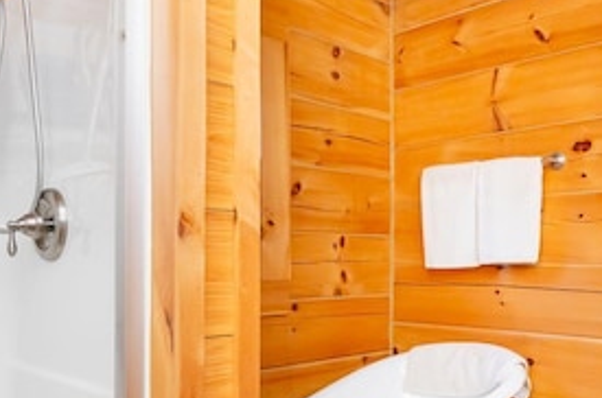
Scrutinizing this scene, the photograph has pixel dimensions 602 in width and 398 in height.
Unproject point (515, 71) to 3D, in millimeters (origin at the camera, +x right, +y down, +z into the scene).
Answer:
(841, -502, 2300)

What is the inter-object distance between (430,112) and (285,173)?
699mm

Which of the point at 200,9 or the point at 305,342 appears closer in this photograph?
the point at 200,9

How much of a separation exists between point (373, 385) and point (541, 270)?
78 centimetres

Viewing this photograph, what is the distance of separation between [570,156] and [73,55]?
155 cm

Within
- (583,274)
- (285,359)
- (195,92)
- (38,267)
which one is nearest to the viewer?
(195,92)

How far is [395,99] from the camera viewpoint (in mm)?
2788

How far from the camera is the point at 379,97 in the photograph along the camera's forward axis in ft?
9.08

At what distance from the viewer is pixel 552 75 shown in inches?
85.3

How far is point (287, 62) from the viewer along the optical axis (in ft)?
8.24

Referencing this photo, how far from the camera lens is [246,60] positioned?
3.67ft

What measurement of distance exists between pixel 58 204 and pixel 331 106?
1.33 meters

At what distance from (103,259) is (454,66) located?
177cm

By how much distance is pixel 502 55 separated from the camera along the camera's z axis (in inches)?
92.7

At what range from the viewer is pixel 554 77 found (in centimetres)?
216

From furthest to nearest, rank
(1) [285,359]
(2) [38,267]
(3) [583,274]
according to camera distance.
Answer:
(1) [285,359], (3) [583,274], (2) [38,267]

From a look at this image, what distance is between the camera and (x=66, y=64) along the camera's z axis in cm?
149

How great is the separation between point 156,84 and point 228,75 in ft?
0.37

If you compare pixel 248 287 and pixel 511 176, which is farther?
pixel 511 176

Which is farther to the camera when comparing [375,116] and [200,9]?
[375,116]

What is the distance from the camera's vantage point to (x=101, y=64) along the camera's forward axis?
1.29 meters

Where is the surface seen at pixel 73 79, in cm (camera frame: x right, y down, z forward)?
(-44, -23, 145)

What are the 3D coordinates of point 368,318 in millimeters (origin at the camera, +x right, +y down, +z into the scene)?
(306, 523, 2617)
